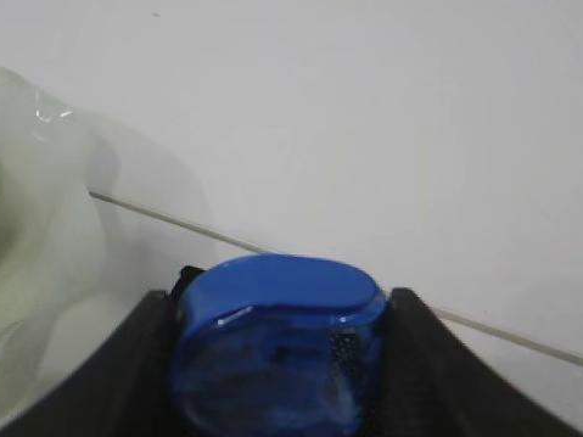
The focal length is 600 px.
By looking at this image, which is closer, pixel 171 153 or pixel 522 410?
pixel 522 410

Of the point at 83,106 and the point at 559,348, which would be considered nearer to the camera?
the point at 559,348

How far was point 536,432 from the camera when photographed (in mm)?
73

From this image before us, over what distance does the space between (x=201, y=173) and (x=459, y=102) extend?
0.168 metres

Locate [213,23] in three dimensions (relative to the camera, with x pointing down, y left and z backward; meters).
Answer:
(-0.138, 0.055, -0.414)

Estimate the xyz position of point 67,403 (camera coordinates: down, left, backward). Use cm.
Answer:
(2.4, 2.9, -8.0)

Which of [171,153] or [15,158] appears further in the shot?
[171,153]

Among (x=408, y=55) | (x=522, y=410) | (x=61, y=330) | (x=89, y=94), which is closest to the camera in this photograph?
(x=522, y=410)

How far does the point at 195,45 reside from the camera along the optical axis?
1.306ft

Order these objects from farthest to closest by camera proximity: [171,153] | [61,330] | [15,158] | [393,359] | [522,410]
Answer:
[171,153] > [15,158] > [61,330] > [393,359] > [522,410]

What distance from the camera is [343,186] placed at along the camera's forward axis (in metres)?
0.328

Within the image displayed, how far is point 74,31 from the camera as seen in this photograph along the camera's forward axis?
403 mm

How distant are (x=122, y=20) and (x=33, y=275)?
217 millimetres

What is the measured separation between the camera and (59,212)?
252 mm

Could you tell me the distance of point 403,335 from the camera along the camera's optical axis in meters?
0.100

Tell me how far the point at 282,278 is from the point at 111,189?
0.229 metres

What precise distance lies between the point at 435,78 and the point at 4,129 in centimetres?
25.8

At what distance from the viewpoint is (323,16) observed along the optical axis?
424mm

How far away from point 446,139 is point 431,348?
277mm

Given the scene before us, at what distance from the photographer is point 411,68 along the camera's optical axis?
39.2cm

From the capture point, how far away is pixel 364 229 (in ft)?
1.019

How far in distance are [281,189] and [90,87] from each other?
14.5 cm

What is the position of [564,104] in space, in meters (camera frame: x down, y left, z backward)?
(-0.072, -0.171, -0.376)
